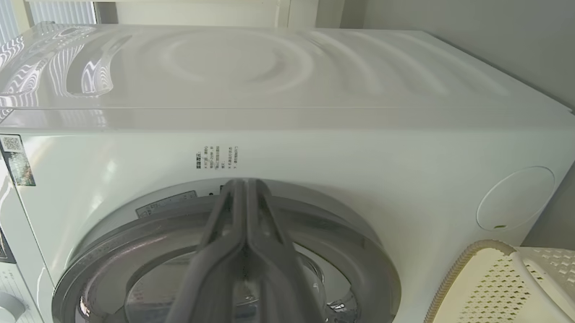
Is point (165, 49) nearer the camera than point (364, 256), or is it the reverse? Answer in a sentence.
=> Of point (165, 49) and point (364, 256), the camera is closer to point (364, 256).
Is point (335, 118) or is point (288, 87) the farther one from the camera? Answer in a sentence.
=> For point (335, 118) versus point (288, 87), the deeper object is point (288, 87).
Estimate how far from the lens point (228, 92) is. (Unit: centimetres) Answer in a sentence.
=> In camera coordinates, point (228, 92) has a depth of 45.4 cm.
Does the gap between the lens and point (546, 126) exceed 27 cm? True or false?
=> True
